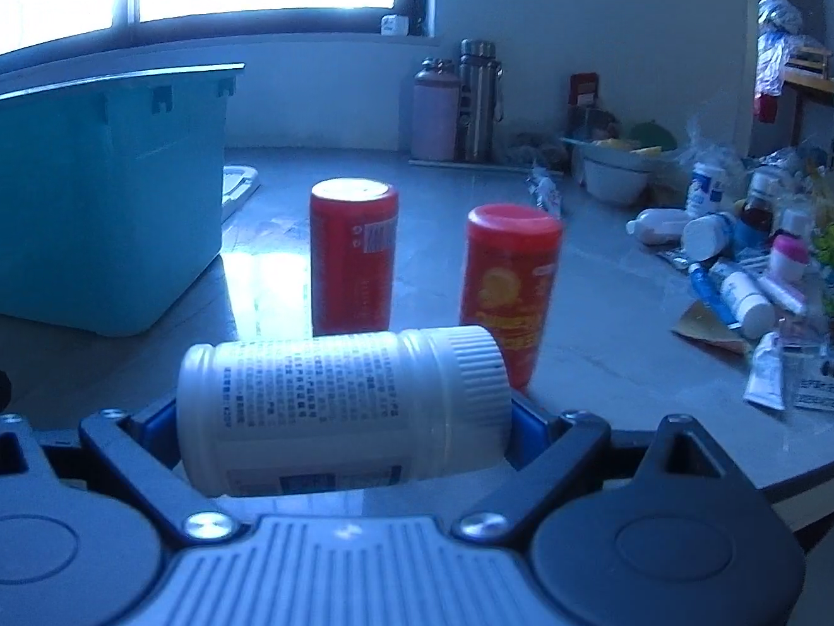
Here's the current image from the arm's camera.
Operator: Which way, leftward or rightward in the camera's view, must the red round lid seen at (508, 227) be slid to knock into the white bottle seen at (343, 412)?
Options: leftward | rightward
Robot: leftward
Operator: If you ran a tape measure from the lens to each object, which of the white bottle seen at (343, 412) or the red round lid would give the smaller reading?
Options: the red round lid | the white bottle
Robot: the white bottle
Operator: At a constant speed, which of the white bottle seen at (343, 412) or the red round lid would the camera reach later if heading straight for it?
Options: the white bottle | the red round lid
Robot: the red round lid
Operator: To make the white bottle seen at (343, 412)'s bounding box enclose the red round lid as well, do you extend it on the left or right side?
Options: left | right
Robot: right
